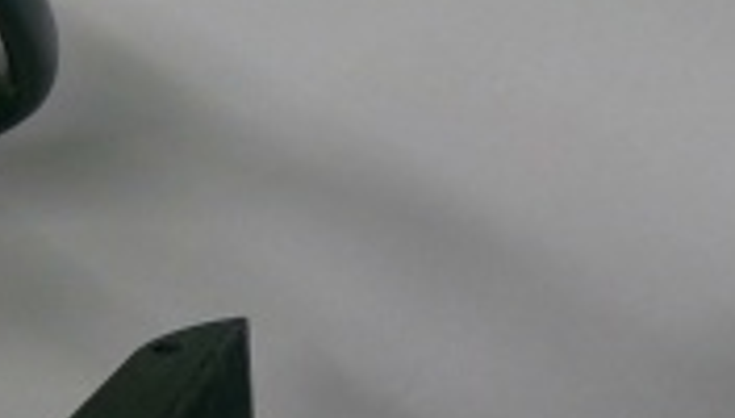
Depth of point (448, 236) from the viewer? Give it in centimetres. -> 14.0 centimetres.
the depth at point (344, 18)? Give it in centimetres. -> It's 16.9 centimetres away.
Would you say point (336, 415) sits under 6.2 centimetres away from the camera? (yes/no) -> No
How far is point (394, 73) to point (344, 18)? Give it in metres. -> It's about 0.016 metres.
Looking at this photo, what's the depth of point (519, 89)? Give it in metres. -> Roughly 0.156 metres from the viewpoint.
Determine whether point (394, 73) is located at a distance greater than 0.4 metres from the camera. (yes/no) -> No
